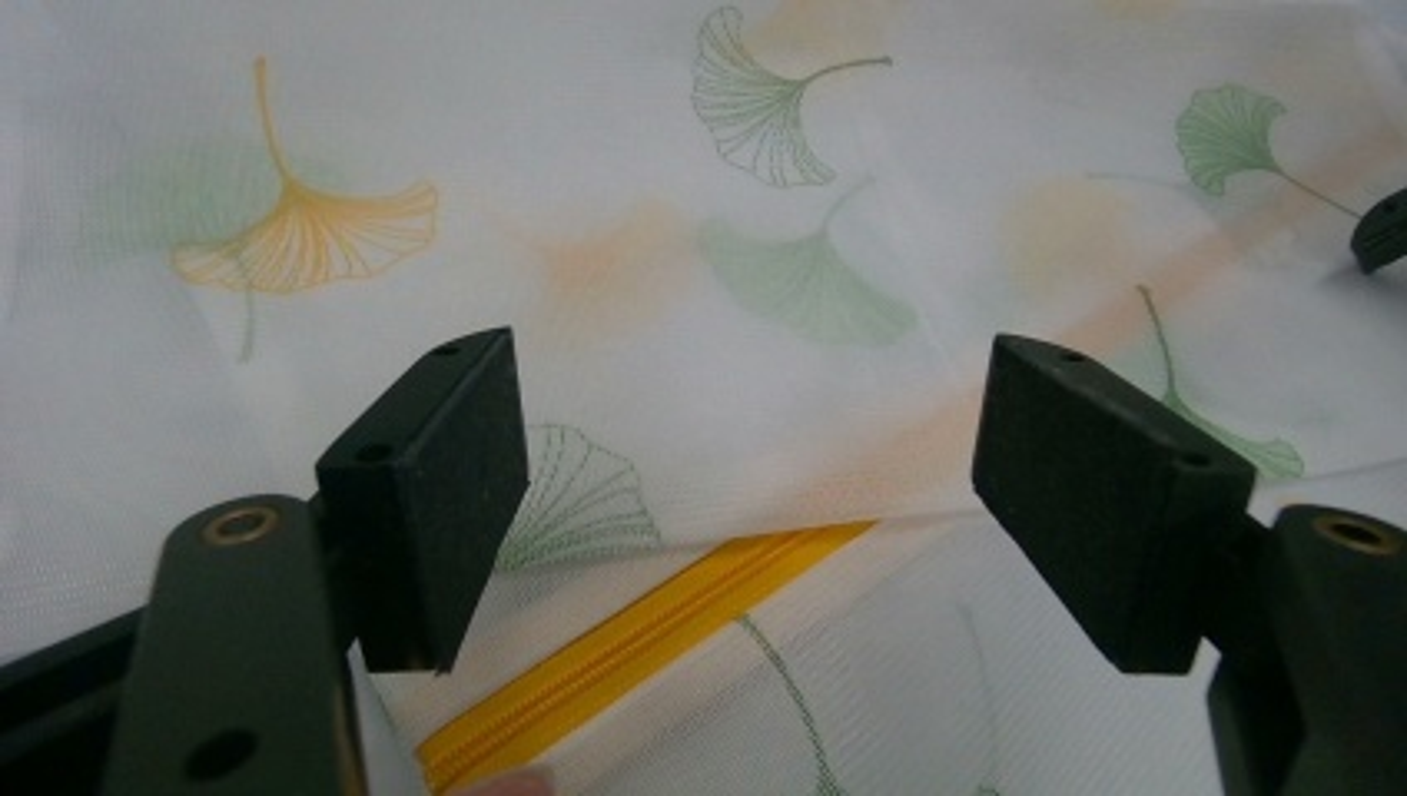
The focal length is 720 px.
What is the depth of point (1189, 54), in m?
0.254
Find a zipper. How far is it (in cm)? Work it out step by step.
Pixel: (648, 638)
Endpoints: (623, 612), (660, 667)
Span in pixels = sqrt((660 - 623)**2 + (667 - 612)**2) = 66 px
True span ~ 1.1 cm
Depth = focal length * true span / span in pixels = 720 * 1.1 / 66 = 12.0 cm
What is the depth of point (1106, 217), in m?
0.200
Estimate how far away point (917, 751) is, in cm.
12.0
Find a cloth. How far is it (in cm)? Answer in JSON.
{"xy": [798, 250], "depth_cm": 17.9}
